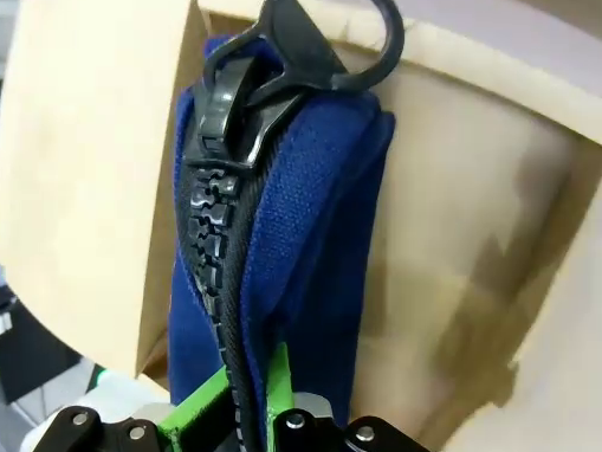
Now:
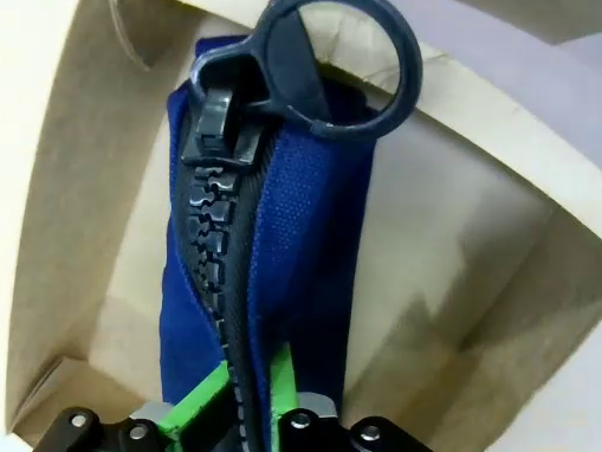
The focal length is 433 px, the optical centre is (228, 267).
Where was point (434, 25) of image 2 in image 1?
[532, 29]
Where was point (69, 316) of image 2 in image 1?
hidden
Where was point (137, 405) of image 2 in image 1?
hidden
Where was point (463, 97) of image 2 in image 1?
[547, 76]
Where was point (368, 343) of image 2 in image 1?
[474, 300]
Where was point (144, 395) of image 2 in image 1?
hidden
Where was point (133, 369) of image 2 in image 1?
hidden
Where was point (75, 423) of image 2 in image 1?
on the gripper
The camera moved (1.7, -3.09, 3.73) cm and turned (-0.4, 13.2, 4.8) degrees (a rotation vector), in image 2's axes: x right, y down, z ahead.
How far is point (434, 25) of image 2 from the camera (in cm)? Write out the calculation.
Same point in image 1: (532, 29)
Lens distortion: too large to triangulate
Depth ≈ 14.8 cm
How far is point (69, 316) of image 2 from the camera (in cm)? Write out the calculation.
Same point in image 1: hidden, so can't triangulate
Depth ≈ 21.7 cm
